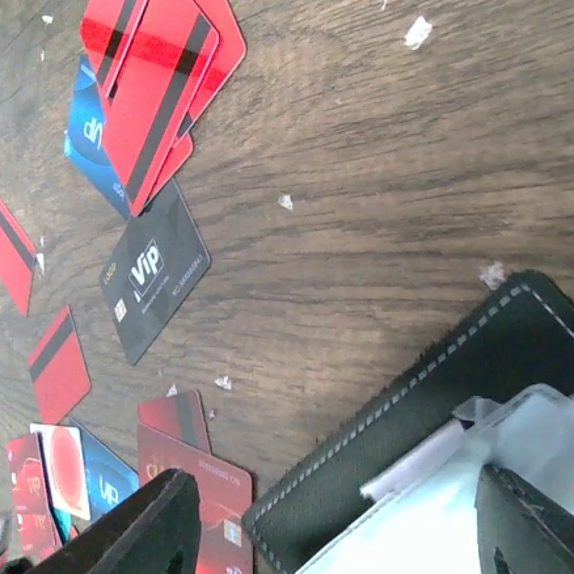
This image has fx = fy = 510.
Q1. The bigger red card near (176,39): nearer than 100 mm to the end effector's fingertips? Answer yes or no.
A1. No

Q2. The card holder near (524,337): nearer than 40 mm to the end effector's fingertips? Answer yes or no.
A2. No

Q3. The dark grey VIP card near (157,261): nearer than 300 mm to the end effector's fingertips? Answer yes or no.
A3. Yes

Q4. The red VIP credit card near (30,494): nearer than 800 mm to the end effector's fingertips? Answer yes or no.
A4. Yes

